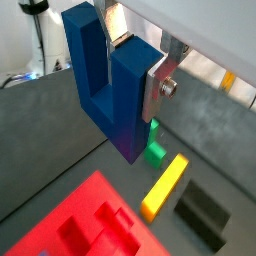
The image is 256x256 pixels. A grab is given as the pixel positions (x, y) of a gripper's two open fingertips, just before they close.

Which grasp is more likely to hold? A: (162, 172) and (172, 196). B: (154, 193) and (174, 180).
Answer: A

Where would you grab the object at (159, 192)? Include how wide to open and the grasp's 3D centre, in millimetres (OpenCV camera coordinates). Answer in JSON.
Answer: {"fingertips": [[156, 179], [173, 196]], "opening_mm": 59, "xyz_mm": [119, 130, 464]}

